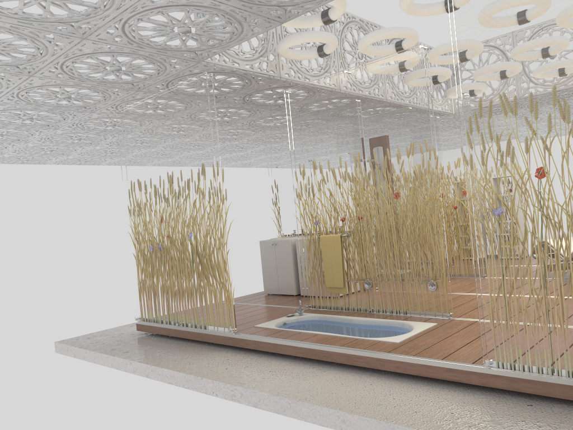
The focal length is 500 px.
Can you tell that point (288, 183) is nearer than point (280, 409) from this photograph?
No

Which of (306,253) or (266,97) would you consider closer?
(306,253)

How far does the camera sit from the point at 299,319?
544cm

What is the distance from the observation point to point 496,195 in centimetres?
308

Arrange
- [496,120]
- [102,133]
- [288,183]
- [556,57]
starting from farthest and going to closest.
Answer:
1. [102,133]
2. [288,183]
3. [496,120]
4. [556,57]

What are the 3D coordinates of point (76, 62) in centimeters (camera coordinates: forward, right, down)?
(485, -205, -149)

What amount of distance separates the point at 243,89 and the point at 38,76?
93.6 inches

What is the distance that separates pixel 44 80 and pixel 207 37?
2029 mm

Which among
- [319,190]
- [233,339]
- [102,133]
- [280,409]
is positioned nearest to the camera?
[280,409]

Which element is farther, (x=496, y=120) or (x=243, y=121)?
(x=243, y=121)

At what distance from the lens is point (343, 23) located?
7.18 metres

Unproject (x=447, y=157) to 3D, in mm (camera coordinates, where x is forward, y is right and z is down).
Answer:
(7188, 2330, -831)

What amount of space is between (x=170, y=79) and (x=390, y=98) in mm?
2487

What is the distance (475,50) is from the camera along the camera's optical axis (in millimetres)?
3111

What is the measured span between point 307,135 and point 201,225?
1.62 meters

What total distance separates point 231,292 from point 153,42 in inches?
97.4

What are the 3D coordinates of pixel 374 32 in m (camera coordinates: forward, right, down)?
(5.60, 1.00, -2.06)

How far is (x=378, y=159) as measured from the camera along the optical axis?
5081mm

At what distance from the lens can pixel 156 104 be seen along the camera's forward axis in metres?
5.54

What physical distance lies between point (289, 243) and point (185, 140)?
236 centimetres

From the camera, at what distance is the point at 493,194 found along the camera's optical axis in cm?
309

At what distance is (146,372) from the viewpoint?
4.72 metres

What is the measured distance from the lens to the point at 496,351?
10.3 ft
